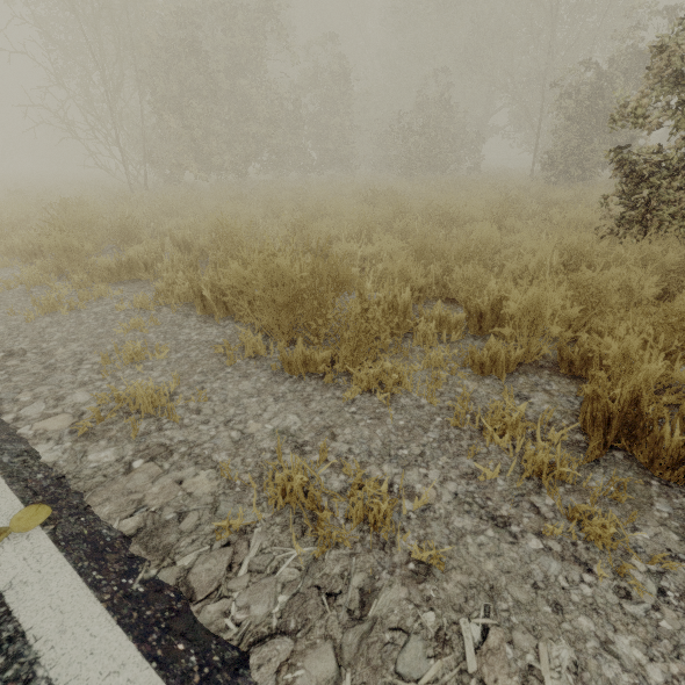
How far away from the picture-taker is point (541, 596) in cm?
128

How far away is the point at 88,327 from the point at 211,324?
1108mm

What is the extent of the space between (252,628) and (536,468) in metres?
1.33

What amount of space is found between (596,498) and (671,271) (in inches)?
140

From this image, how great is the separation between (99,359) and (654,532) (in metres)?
3.45

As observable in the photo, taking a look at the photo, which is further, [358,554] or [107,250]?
[107,250]

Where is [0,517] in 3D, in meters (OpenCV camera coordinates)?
(-1.30, 0.66, 1.41)

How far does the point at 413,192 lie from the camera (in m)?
11.5

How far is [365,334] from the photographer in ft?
8.13

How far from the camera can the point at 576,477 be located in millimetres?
1674

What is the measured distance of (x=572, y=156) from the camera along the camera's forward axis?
481 inches

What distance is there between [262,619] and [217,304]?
2762 mm

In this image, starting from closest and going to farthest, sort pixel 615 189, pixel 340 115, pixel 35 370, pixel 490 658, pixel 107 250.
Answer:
pixel 490 658 → pixel 35 370 → pixel 615 189 → pixel 107 250 → pixel 340 115

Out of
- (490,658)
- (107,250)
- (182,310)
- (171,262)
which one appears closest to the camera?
(490,658)

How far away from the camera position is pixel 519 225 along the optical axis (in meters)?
6.19

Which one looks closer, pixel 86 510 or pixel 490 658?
pixel 490 658

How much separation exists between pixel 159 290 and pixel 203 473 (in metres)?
2.75

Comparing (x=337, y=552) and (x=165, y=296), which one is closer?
(x=337, y=552)

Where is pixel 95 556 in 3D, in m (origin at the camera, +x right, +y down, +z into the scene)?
(-0.87, 0.76, 1.31)

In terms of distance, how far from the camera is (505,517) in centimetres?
156

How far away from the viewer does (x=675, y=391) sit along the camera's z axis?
236 centimetres

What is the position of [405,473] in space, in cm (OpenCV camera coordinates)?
(30, 63, 179)

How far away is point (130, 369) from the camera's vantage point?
2.69 m
